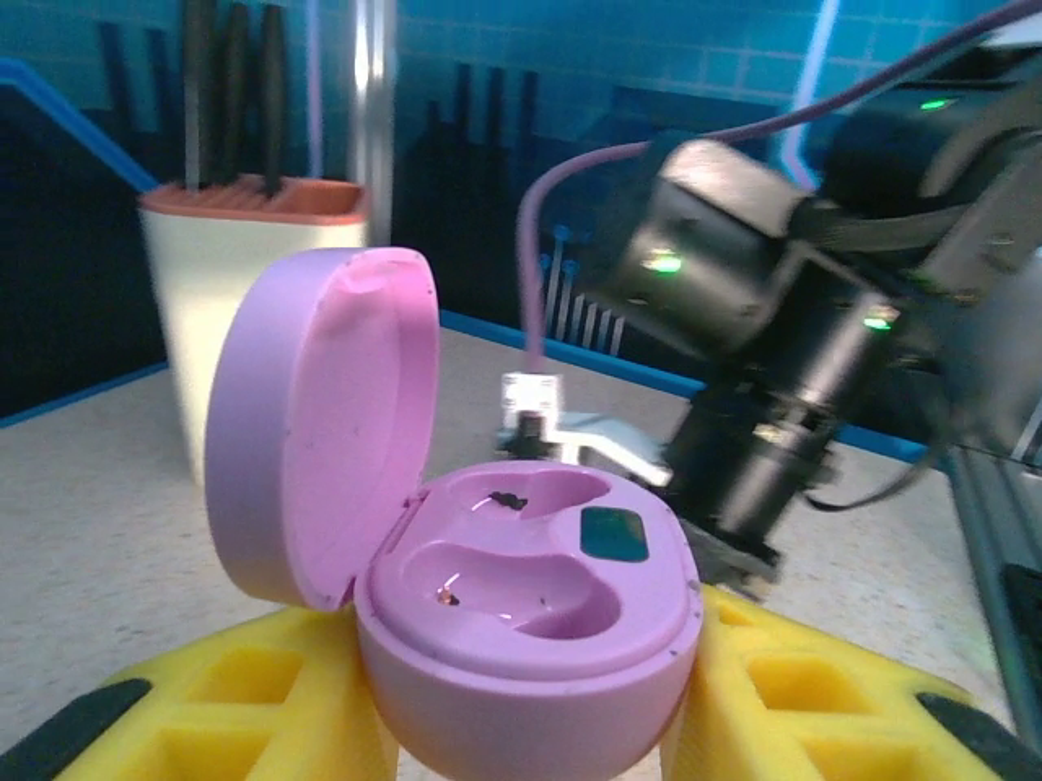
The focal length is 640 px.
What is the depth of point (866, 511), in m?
0.521
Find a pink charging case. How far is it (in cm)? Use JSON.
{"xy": [526, 594], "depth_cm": 7.3}
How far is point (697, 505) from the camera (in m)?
0.253
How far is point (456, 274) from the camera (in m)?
0.850
